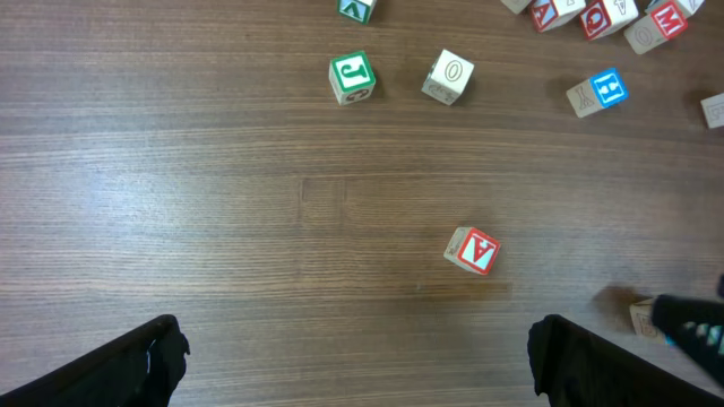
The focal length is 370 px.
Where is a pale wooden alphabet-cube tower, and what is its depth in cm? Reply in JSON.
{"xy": [448, 78], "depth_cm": 30.7}
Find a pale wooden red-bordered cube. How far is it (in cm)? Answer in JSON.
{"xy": [473, 248], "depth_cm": 29.7}
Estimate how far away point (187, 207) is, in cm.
30.2
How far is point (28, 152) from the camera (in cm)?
29.2
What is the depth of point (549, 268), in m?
0.333
